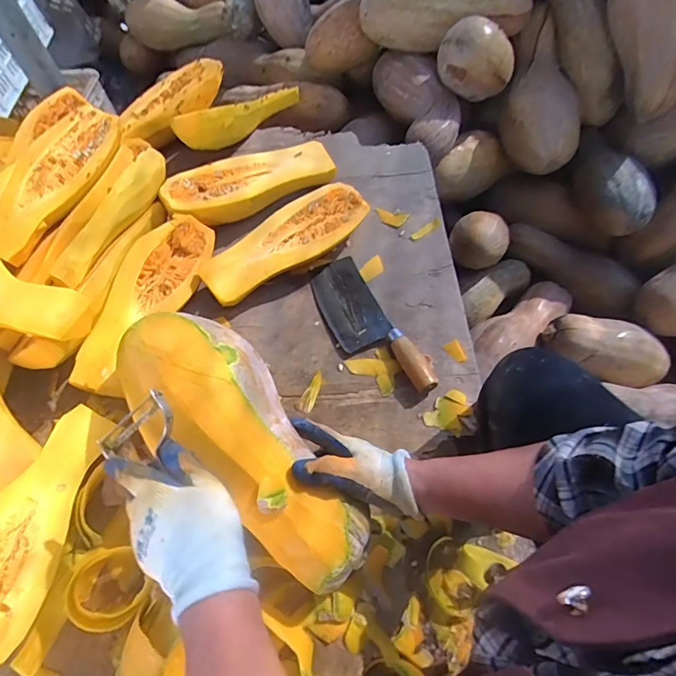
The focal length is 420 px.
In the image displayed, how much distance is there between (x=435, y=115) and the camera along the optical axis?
2.783 ft

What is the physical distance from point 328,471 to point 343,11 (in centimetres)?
107.8

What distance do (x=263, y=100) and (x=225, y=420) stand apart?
30.89 inches

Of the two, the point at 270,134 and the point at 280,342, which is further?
the point at 270,134

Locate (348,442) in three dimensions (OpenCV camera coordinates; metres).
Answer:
(0.012, 0.115, 0.465)

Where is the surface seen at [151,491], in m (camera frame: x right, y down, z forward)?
(-0.152, 0.125, 0.346)

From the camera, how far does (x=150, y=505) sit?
1.114 feet

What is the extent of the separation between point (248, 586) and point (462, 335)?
0.448 meters

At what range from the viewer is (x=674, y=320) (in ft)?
2.697

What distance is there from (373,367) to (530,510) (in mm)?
290

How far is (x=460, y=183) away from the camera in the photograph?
98.3 cm

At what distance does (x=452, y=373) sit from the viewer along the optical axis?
607 mm

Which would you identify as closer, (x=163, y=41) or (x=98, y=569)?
(x=98, y=569)

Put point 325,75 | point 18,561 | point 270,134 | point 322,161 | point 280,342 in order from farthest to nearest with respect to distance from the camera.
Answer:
1. point 325,75
2. point 270,134
3. point 322,161
4. point 280,342
5. point 18,561

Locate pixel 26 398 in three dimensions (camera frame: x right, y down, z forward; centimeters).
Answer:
(-44.8, 8.7, 61.1)

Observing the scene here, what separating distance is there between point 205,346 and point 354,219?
0.344 m

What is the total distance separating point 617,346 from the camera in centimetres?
78.6

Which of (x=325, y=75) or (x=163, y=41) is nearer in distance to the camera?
(x=325, y=75)

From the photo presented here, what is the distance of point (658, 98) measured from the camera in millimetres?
857

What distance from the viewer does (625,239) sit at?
34.10 inches

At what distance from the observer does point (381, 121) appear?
1031 mm

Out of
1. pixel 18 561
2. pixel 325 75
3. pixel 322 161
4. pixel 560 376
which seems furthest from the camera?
pixel 325 75

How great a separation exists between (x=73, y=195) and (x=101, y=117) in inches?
6.30
